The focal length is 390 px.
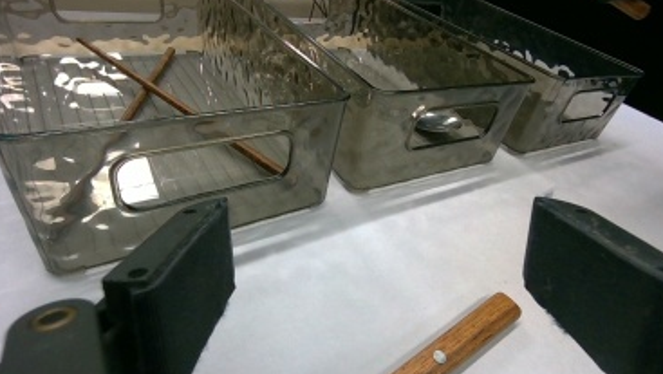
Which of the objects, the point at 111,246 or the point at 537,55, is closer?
the point at 111,246

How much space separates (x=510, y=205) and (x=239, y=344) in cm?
21.9

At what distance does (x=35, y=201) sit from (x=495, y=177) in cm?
29.9

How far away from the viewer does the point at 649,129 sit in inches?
18.54

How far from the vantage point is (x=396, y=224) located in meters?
0.252

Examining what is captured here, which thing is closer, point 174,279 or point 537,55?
point 174,279

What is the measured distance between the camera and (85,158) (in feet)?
0.507

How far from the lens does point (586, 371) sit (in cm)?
18.7

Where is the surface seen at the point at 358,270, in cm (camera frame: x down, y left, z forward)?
(4.6, -1.5, 21.7)

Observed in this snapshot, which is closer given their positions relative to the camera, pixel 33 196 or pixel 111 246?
pixel 33 196

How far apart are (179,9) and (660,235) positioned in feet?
1.501

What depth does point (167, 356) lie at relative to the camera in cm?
6.7

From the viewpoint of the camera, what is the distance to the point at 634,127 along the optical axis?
0.466 m

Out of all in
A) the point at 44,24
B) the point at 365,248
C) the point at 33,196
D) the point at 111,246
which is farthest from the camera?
the point at 44,24

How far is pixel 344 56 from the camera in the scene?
478mm

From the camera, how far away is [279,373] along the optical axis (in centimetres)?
16.4

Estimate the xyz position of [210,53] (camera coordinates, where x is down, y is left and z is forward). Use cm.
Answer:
(-12.9, 11.6, 38.3)

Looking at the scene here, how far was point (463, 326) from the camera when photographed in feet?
0.608

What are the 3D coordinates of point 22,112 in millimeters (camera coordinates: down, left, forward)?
(-51, 211, 276)

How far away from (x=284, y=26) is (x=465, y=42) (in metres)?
0.159

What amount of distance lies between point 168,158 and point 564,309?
24.4 centimetres

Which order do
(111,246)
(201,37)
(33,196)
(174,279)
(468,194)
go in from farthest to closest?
(201,37) > (468,194) > (111,246) > (33,196) > (174,279)

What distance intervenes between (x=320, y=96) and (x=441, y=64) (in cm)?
18.8
